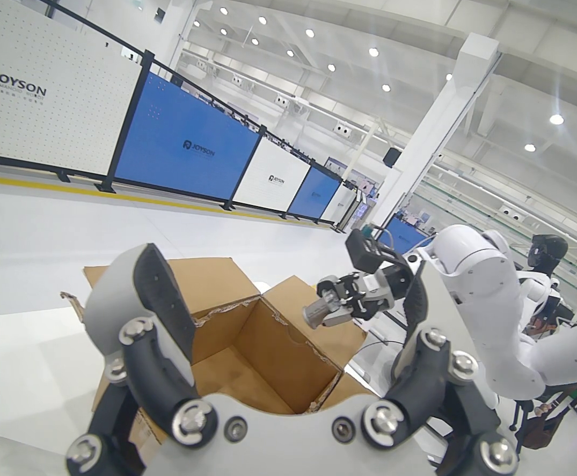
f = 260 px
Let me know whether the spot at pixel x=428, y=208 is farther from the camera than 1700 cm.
nope
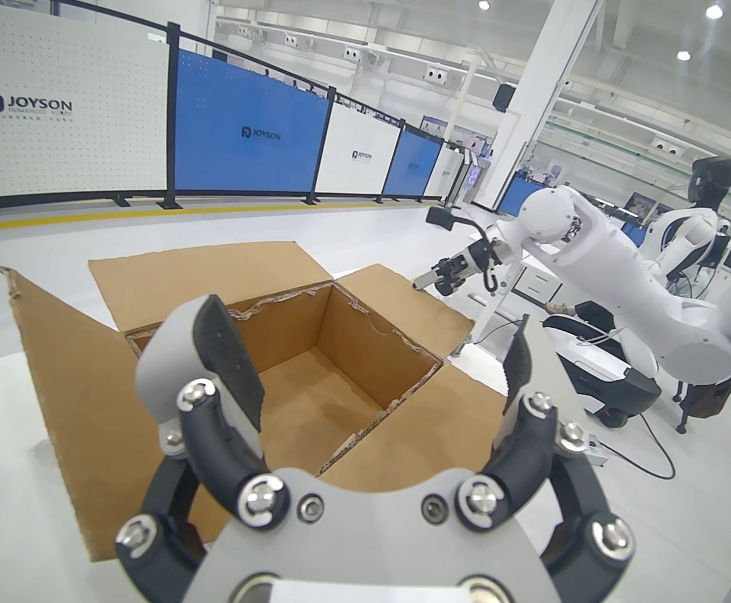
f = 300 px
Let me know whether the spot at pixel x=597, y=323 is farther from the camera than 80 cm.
yep
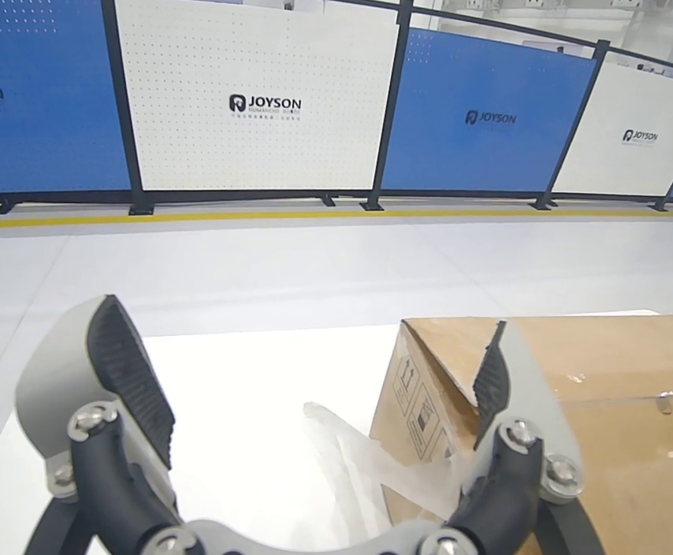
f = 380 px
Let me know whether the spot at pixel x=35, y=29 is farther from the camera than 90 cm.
yep
